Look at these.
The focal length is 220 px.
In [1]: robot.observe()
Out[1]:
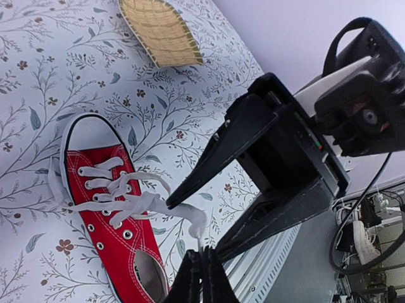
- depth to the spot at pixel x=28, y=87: 217mm
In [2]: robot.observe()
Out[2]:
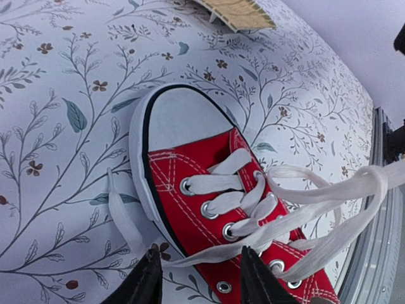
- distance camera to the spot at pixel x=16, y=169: 110mm
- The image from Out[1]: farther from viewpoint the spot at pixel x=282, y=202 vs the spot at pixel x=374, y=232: the spot at pixel x=374, y=232
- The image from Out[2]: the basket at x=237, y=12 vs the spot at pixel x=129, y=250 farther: the basket at x=237, y=12
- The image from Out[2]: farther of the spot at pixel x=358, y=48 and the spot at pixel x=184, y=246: the spot at pixel x=358, y=48
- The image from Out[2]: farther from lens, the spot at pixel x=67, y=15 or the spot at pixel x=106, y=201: the spot at pixel x=67, y=15
